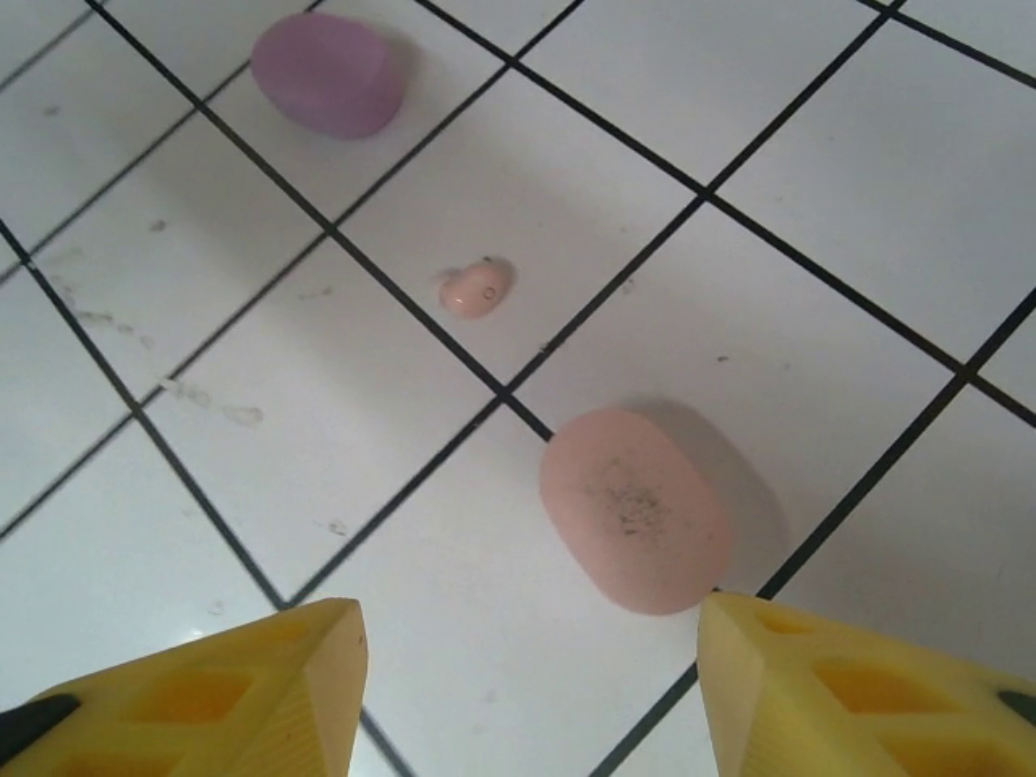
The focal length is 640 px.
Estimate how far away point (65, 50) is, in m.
0.310
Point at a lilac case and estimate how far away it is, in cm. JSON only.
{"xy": [327, 73], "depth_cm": 24.1}
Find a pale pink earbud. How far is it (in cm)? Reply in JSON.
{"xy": [478, 290], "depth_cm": 21.5}
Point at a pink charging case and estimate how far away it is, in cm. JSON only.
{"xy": [635, 510], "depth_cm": 16.9}
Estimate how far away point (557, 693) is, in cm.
18.3
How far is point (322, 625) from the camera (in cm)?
8.0
